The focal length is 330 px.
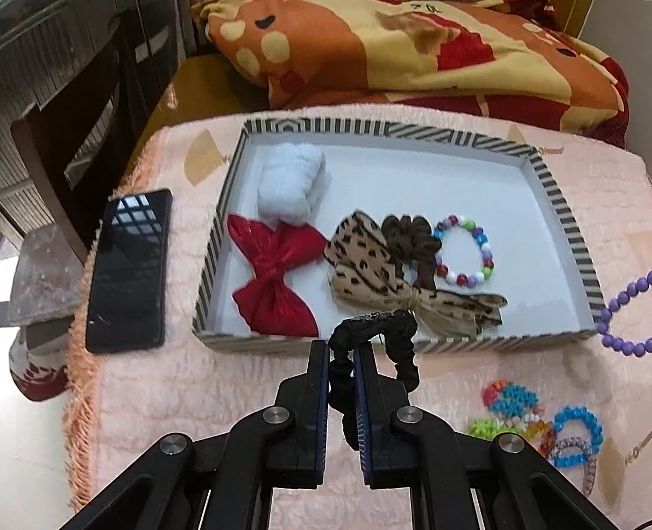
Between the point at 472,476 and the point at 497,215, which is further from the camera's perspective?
the point at 497,215

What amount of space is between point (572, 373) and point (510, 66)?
1.168ft

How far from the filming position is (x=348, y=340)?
0.417 ft

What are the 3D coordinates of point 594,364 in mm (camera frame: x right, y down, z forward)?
(244, 90, 220)

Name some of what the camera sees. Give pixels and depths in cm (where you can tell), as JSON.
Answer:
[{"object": "pink blanket", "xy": [214, 405], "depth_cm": 20.4}, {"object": "multicolour bracelet", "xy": [462, 253]}, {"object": "phone", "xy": [129, 270], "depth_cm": 24.7}, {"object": "folded blanket", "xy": [396, 50], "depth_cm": 30.1}, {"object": "black scrunchie", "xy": [398, 347], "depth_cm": 13.7}, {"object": "striped tray", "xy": [565, 223], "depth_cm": 26.9}]

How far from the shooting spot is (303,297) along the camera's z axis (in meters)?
0.247

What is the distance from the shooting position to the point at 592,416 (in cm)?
19.1

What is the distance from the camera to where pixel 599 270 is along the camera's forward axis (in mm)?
274

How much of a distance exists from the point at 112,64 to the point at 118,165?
0.179 m

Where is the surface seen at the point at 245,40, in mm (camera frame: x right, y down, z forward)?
(-89, -240, 289)

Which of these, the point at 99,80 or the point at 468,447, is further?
the point at 99,80

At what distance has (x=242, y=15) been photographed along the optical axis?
30.5 centimetres

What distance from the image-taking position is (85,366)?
0.209 meters

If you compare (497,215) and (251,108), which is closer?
(497,215)

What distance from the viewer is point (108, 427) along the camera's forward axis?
0.186 m

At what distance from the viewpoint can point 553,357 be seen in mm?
225

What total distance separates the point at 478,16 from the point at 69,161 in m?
0.627

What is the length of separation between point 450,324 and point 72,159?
44.6cm
